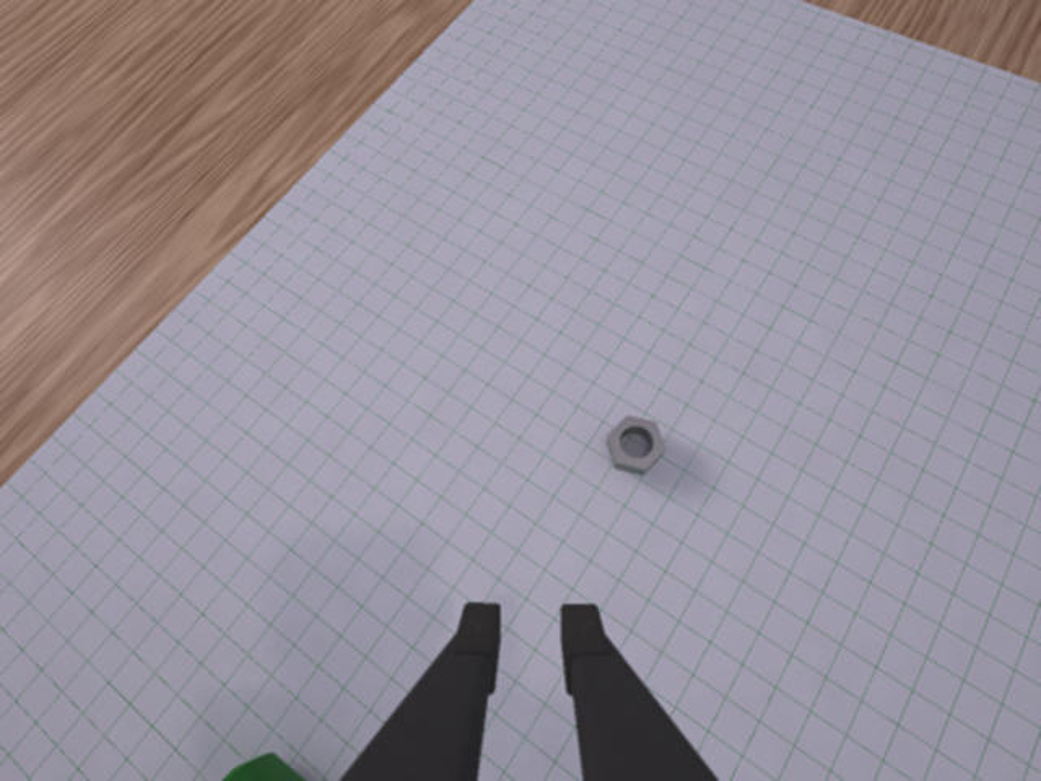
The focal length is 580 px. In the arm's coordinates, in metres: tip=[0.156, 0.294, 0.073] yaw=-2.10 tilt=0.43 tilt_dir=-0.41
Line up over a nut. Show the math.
Nut: pixel (643, 431)
Going straight down, the gripper lands at: (545, 621)
Gap right in the image: about 0.039 m
Gap up in the image: about 0.068 m
Image right, in the arm's axes = (cos(yaw), sin(yaw)) = (cos(-2.10), sin(-2.10)) = (-0.505, -0.863)
Image up, in the arm's axes = (-sin(yaw), cos(yaw)) = (0.863, -0.505)
Move = gap right * image right + gap up * image up = 0.039 * (-0.505, -0.863) + 0.068 * (0.863, -0.505) = (0.039, -0.068) m
Goal = tip + move = (0.156, 0.294) + (0.039, -0.068) = (0.195, 0.226) m
Distance to move = sqrt(0.039^2 + (-0.068)^2) = 0.078 m
Lined up to begin with (within 0.02 m)? 0.078 >= 0.02, so no
